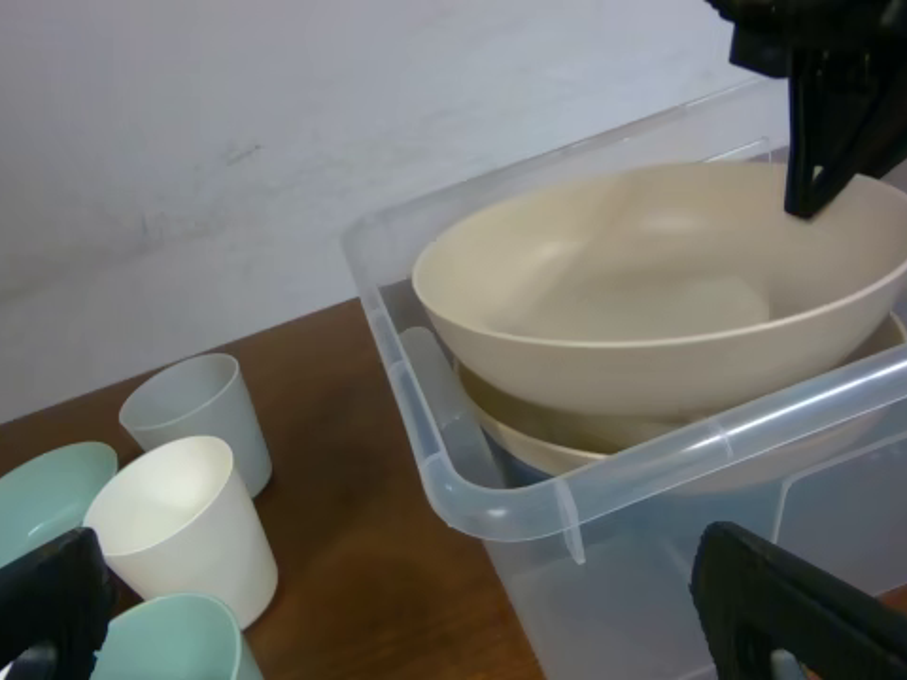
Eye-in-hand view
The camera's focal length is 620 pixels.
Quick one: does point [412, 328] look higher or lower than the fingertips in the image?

higher

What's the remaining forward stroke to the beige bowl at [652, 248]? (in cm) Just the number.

26.9

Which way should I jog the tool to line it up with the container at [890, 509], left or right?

right

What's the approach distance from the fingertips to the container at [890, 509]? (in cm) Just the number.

8.7

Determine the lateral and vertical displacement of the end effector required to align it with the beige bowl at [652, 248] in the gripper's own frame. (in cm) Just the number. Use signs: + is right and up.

(14.0, -3.5)

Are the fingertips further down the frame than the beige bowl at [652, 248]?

yes

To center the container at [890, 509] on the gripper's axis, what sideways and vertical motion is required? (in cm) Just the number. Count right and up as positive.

(16.2, -6.7)

